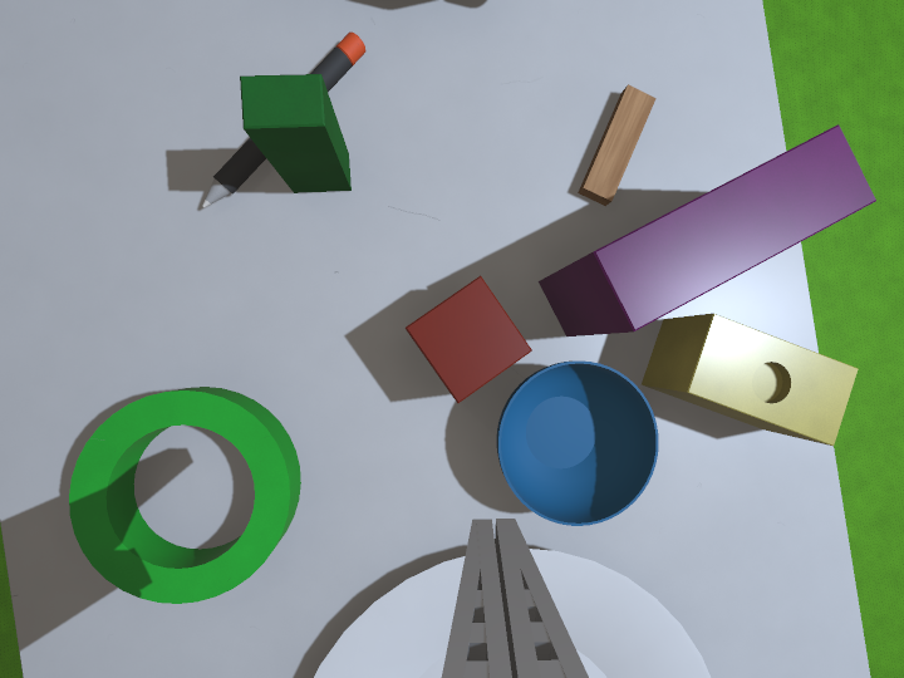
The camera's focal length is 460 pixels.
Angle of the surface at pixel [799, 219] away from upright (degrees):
90
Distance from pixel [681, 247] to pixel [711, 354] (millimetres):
74
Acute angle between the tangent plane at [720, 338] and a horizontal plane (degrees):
0
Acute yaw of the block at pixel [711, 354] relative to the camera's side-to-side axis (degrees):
20
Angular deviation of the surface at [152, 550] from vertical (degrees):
0
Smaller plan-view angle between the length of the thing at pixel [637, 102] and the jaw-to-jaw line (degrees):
66
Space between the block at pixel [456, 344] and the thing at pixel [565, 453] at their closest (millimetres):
13
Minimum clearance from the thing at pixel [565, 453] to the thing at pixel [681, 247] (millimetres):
14
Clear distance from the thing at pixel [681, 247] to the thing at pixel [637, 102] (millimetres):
23
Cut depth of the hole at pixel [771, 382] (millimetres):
6
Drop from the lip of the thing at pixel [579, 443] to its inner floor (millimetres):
32
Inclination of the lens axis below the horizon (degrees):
85
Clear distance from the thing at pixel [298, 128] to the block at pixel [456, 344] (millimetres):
89
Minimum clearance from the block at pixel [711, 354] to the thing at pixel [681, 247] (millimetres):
19
